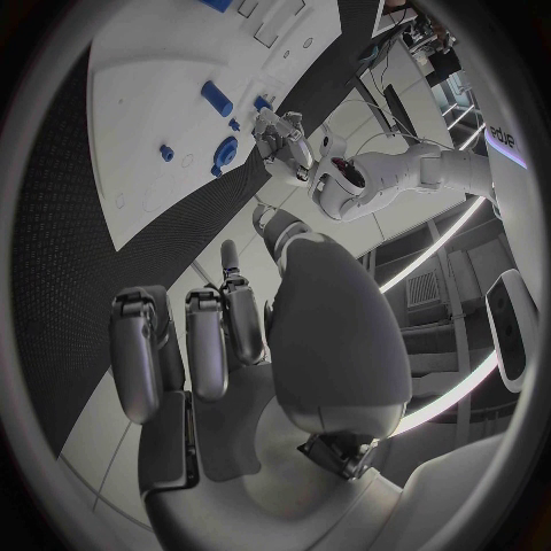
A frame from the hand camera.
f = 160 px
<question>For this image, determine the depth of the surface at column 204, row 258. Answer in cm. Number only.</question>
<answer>121.8</answer>
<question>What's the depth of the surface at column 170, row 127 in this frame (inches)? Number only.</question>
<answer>4.9</answer>
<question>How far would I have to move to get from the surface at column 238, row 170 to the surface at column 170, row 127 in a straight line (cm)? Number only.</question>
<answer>36.2</answer>
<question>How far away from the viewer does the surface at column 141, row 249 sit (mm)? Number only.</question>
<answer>267</answer>
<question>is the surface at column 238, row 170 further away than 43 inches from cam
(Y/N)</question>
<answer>N</answer>
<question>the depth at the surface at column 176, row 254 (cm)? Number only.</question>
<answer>49.7</answer>
